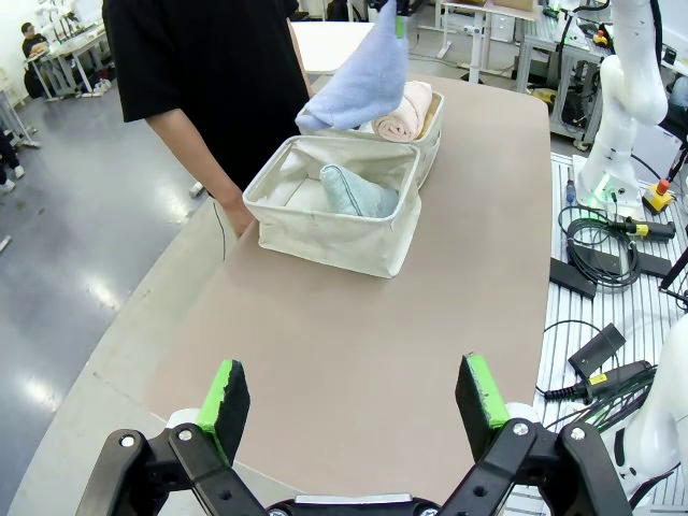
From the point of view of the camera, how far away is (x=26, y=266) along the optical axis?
213.1 cm

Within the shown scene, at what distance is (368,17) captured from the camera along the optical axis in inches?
155.27

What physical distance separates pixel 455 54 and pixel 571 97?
1.758 m

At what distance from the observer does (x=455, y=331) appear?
1.995ft

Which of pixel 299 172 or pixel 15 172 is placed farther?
pixel 15 172

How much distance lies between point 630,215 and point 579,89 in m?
2.023

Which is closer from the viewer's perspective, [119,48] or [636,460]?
[636,460]

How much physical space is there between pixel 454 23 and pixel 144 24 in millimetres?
4536

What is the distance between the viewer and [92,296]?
1.911 metres

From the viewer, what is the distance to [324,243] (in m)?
0.674

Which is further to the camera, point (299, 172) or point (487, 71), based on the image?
point (487, 71)

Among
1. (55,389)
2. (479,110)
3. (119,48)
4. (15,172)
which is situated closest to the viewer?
(119,48)

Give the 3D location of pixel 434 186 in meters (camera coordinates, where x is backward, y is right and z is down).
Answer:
(-0.815, 0.199, -0.165)

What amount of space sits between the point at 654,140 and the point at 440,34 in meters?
3.045

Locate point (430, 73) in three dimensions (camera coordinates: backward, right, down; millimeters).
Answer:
(-3293, 823, -1773)

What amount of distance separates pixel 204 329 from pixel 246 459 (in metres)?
0.243

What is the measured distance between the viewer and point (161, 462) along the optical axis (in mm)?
89

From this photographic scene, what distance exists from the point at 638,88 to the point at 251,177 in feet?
3.162

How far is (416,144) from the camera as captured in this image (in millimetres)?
706

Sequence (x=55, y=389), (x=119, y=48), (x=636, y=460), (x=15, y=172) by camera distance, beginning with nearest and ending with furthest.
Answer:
(x=636, y=460) → (x=119, y=48) → (x=55, y=389) → (x=15, y=172)

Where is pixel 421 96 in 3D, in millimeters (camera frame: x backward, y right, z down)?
(-767, 169, -355)

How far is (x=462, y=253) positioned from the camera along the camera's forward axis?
2.307 ft

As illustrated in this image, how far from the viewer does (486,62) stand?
3.251 metres
